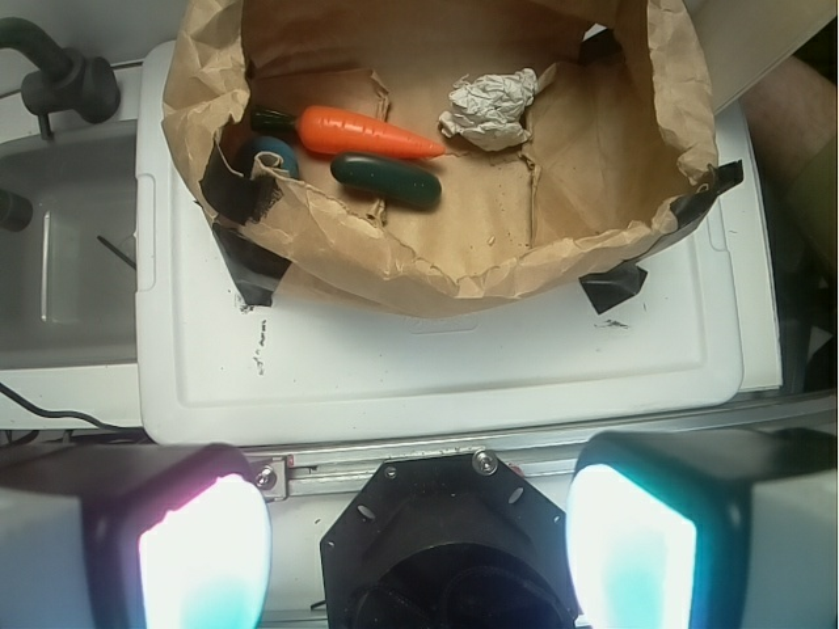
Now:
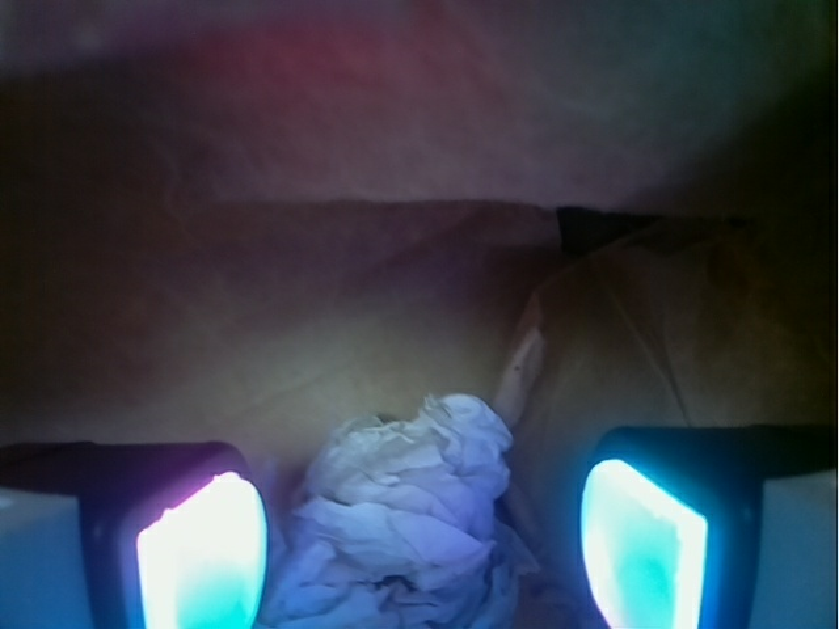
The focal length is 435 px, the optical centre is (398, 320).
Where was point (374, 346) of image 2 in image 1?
[500, 67]
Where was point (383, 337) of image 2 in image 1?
[504, 66]
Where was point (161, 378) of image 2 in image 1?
[426, 50]
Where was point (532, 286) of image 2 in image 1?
[562, 68]
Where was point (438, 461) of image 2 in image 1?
[517, 79]
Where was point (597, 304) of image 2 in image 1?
[582, 82]
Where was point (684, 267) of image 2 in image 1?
[613, 73]
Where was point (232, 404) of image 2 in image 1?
[446, 68]
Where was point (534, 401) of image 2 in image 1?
[547, 103]
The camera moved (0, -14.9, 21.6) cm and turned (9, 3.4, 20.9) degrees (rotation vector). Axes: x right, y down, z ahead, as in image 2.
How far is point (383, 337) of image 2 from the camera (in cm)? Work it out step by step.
In image 1: (504, 66)
Lens distortion: too large to triangulate
Depth ~ 11.1 cm
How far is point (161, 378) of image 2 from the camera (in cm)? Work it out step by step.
In image 1: (426, 50)
Lens distortion: too large to triangulate
Depth ~ 10.6 cm
